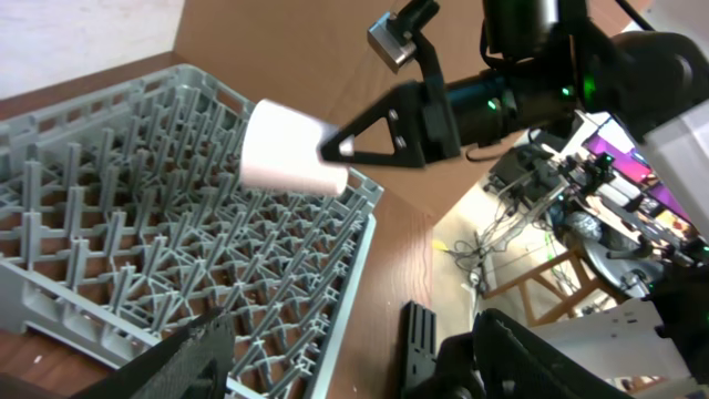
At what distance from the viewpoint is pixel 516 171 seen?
3.331 meters

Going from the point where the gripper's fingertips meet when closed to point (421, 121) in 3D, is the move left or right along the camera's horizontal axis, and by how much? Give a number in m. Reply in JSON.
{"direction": "right", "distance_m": 0.048}

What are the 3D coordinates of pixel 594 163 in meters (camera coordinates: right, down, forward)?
(1.300, -0.200, 1.959)

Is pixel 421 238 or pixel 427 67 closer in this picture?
pixel 427 67

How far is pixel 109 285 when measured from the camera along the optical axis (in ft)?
1.399

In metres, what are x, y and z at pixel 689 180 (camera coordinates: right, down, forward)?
(0.250, -0.015, 0.268)

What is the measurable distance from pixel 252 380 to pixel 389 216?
513 millimetres

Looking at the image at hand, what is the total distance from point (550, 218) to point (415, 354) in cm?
338.5

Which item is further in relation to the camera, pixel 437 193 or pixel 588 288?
pixel 588 288

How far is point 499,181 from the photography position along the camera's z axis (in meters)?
3.506

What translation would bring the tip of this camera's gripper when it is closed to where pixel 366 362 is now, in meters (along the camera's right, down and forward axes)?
(0.014, 0.218, 0.459)

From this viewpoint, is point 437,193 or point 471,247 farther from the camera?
point 471,247

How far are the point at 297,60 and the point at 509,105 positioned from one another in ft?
2.208

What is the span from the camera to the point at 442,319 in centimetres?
203.7

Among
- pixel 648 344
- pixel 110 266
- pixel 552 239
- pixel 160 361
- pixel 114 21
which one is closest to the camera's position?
pixel 160 361

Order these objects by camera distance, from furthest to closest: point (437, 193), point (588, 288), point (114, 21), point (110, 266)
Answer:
point (588, 288), point (437, 193), point (114, 21), point (110, 266)

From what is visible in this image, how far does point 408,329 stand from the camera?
620 millimetres

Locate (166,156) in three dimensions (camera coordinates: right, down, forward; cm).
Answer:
(-32.1, -7.3, 60.3)

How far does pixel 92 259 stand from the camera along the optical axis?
0.441 meters

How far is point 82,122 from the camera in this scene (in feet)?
1.650

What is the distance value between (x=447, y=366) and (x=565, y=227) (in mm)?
3276

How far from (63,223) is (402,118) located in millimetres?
456

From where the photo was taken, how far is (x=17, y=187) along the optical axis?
0.443 m

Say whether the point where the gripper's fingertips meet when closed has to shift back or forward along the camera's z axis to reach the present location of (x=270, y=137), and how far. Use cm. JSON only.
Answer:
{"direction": "forward", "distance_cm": 19.7}

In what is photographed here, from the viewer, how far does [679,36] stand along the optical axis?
243 mm

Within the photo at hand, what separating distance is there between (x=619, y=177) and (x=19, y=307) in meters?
2.437

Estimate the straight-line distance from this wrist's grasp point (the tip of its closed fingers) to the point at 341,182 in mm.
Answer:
222
